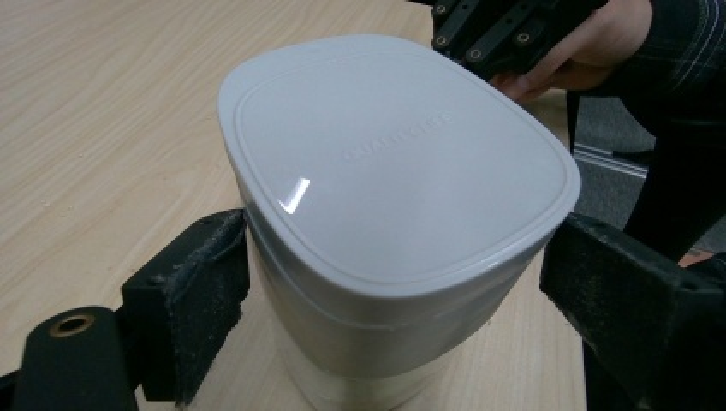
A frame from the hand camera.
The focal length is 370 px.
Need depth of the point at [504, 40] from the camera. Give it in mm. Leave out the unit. 180
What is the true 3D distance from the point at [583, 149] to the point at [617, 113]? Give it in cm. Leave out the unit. 35.7
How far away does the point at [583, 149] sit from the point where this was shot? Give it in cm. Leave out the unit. 128.7
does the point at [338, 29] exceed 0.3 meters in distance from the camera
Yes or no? Yes.
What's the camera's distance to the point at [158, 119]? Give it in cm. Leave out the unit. 25.7
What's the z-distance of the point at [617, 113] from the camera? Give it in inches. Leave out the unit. 58.0
